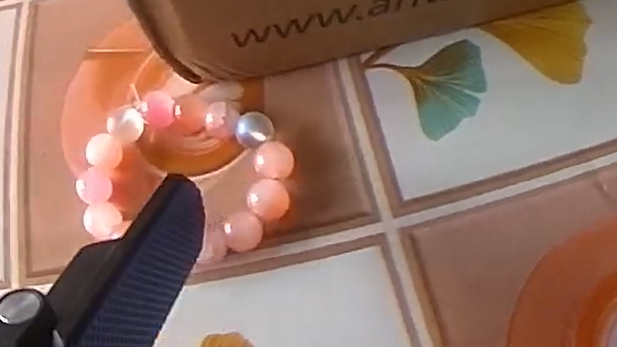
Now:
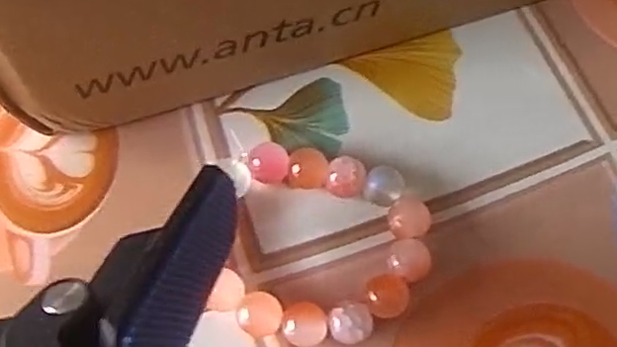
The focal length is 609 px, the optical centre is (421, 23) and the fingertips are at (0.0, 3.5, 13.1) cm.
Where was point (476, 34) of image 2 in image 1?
[604, 6]
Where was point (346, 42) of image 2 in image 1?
[489, 6]
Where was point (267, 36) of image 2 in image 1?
out of view
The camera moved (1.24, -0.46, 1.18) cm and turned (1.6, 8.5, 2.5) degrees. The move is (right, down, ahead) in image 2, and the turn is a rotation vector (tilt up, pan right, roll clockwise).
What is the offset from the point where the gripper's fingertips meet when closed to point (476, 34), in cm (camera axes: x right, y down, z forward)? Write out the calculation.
In image 1: (604, 6)
Lens distortion: too large to triangulate
Estimated depth ≈ 17.2 cm
Right of the camera = (x - centre x) * depth / focal length = (476 - 421) * 17.2 / 609 = 1.6 cm
Down from the camera = (y - centre y) * depth / focal length = (34 - 23) * 17.2 / 609 = 0.3 cm
Offset = (right, down, depth) - fingertips = (1.6, 0.3, 17.2) - (0.0, 3.5, 13.1) = (1.6, -3.2, 4.1) cm
Between the fingers? no
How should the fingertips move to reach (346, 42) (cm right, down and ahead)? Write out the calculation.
In image 1: (489, 6)
Lens distortion: small
Corrected for the turn = (489, 6) rotated by (-1.6, -8.5, -2.5) degrees = (398, 22)
Shift in x = 398 - 346 = 52 px
Pixels from centre = 398 - 421 = -23 px
Depth = (focal length * move right - pixels from centre * move ahead) / shift = (609 * 1.24 - (-23) * 1.18) / 52 = (755.16 - (-27.14)) / 52 = 782.3 / 52 = 15.0 cm
Right of the camera = (x - centre x) * depth / focal length = (346 - 421) * 15.0 / 609 = -1.8 cm
Down from the camera = (y - centre y) * depth / focal length = (42 - 23) * 15.0 / 609 = 0.5 cm
Offset = (right, down, depth) - fingertips = (-1.8, 0.5, 15.0) - (0.0, 3.5, 13.1) = (-1.8, -3.0, 1.9) cm
Between the fingers? no
